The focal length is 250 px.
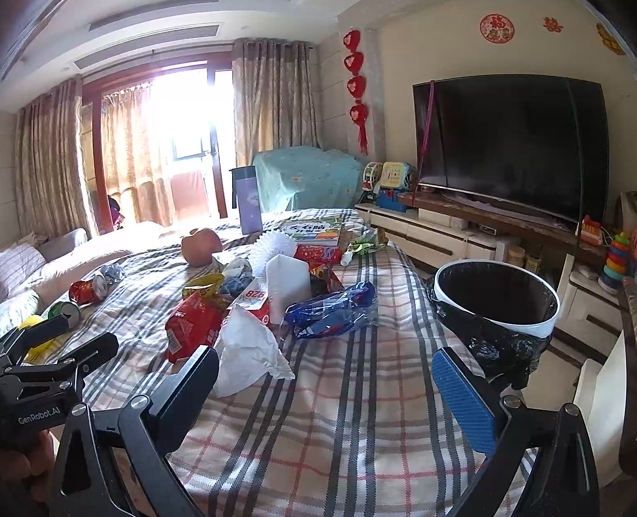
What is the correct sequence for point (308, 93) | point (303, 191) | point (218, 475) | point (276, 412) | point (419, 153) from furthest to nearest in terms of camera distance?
point (308, 93) > point (303, 191) > point (419, 153) > point (276, 412) > point (218, 475)

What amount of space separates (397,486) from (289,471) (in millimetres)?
76

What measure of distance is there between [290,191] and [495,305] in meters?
1.67

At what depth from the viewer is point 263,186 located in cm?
222.5

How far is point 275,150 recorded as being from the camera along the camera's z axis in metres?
2.34

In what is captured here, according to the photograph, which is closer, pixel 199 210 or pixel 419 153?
pixel 419 153

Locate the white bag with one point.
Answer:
[249, 350]

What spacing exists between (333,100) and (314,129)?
0.42m

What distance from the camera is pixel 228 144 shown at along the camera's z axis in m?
2.32

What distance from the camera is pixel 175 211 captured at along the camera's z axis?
3389 mm

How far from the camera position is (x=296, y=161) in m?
2.10

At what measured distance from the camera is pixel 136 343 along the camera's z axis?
0.26 metres

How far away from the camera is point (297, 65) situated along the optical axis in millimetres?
2231

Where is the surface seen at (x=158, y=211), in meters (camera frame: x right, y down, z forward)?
(-2.372, -0.725, 3.185)

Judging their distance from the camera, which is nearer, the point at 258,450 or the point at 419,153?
the point at 258,450

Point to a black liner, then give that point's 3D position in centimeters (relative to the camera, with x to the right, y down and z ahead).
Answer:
(497, 305), at (31.5, 7.8, 36.3)

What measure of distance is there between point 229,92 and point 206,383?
2.88 m

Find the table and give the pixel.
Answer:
[340,424]

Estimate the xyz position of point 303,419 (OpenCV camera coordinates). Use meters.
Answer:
(-0.013, 0.130, 0.176)

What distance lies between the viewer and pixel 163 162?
3.05 meters

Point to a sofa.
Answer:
(26,276)
